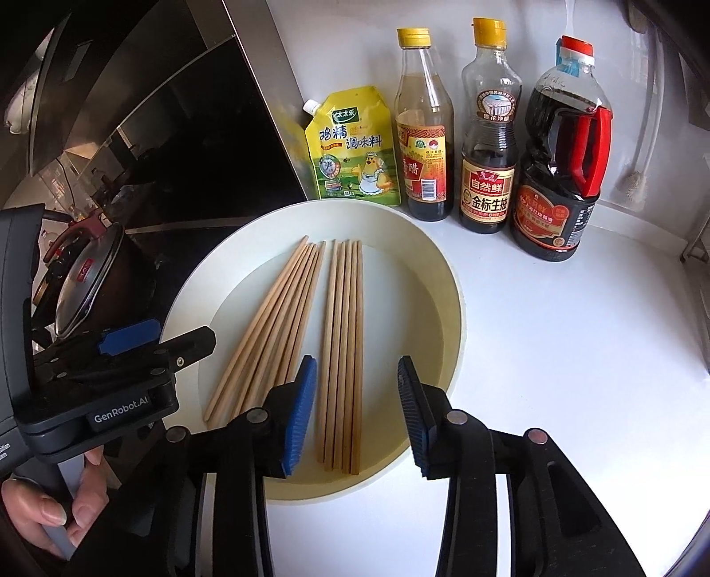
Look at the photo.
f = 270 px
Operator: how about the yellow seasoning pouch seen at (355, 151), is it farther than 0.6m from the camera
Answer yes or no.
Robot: no
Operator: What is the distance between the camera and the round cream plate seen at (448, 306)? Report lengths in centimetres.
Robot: 20.8cm or so.
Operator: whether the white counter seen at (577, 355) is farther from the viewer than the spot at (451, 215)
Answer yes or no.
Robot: no
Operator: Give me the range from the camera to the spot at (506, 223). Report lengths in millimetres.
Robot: It's roughly 312mm from the lens.
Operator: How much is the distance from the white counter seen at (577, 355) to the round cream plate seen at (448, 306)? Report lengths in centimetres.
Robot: They're about 16.0cm apart.
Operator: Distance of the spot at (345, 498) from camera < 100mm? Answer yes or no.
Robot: no
